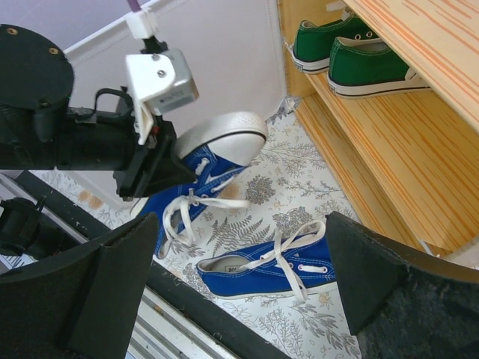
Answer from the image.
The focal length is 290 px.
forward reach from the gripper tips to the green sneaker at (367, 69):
27.8 centimetres.
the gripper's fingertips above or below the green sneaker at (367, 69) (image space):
Below.
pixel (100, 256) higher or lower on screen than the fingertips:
Lower.
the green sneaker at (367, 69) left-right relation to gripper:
Right.
